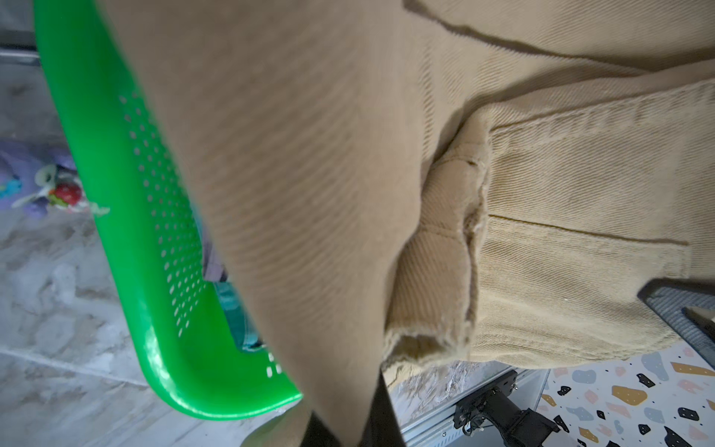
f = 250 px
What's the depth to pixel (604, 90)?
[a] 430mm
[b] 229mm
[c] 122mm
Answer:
[c] 122mm
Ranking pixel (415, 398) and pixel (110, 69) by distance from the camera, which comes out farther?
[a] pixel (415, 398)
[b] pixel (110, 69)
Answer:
[a] pixel (415, 398)
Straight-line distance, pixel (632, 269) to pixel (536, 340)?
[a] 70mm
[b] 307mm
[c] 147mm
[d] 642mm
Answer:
[a] 70mm
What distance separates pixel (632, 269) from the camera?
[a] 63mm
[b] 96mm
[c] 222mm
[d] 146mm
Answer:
[d] 146mm
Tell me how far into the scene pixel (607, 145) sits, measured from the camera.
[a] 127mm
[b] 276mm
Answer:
[a] 127mm
